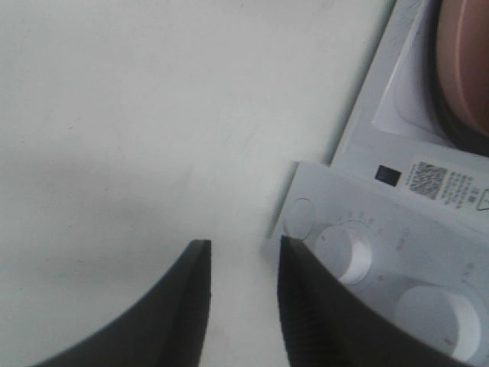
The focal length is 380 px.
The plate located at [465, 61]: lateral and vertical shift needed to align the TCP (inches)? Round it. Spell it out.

right by eight inches and up by two inches

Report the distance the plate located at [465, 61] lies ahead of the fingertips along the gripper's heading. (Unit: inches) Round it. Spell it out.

nine inches

